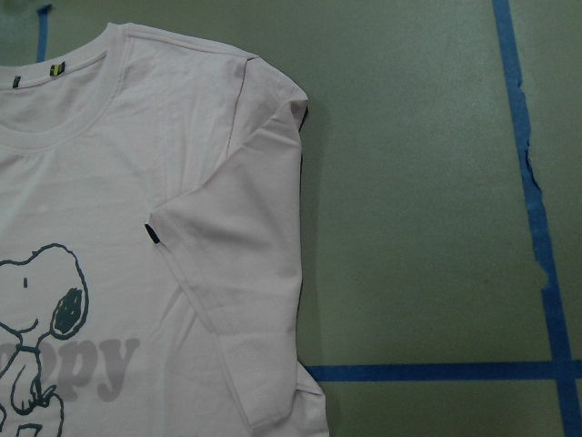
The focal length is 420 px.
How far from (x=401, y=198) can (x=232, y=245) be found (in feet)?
0.401

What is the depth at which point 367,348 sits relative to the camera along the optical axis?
0.880ft

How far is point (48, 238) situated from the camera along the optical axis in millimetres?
355

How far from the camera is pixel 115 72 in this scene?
14.59 inches

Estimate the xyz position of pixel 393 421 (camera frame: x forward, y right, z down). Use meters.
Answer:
(0.255, 0.061, 0.124)

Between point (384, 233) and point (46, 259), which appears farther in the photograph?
point (46, 259)

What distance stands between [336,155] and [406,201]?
0.196 ft

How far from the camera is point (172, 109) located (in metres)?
0.346

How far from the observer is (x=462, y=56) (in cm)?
28.9

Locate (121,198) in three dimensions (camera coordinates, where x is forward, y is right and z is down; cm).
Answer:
(34.3, -13.9, -1.5)

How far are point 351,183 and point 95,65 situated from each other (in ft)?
0.860

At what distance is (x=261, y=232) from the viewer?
30.0 cm

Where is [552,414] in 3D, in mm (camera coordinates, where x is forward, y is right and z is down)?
(233, 145, 110)

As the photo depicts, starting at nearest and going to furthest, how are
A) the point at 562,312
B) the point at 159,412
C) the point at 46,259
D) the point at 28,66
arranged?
the point at 562,312 → the point at 159,412 → the point at 46,259 → the point at 28,66

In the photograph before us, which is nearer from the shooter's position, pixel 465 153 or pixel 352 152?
pixel 465 153

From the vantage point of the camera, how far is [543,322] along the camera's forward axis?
0.244 m

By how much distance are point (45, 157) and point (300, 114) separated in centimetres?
23.4

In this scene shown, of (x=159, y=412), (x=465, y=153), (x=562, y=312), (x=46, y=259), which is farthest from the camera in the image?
(x=46, y=259)

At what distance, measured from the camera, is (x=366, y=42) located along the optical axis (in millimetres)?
311

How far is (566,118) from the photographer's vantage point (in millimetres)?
262

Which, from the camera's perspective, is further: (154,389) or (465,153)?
(154,389)

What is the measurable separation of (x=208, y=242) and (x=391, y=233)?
0.130 m

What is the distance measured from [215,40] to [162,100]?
0.219 feet
